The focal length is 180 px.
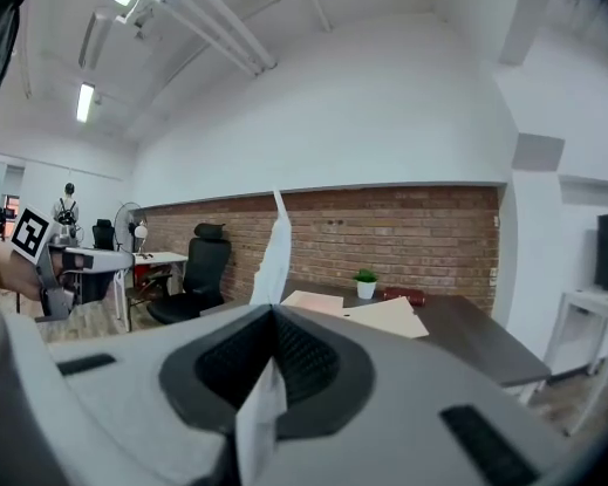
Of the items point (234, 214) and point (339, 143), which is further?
point (234, 214)

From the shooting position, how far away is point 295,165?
1.21 metres

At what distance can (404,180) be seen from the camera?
0.95m

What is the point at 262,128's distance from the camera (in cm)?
131.6

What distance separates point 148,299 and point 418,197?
2360mm

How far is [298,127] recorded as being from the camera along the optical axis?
119.4cm

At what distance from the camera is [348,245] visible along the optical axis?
1230 millimetres

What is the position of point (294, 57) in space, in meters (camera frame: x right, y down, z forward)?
(-0.022, -1.768, 1.178)

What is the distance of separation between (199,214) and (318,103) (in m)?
1.70

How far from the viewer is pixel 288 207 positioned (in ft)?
4.58

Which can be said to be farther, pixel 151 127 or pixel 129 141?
pixel 129 141

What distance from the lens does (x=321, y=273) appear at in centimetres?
130.4

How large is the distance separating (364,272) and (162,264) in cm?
180.6

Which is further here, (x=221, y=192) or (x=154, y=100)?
(x=154, y=100)

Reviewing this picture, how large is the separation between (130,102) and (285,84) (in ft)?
9.55

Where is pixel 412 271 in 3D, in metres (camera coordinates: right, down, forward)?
(0.696, 0.190, 1.075)

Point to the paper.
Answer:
[272, 250]

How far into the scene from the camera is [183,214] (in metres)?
1.97
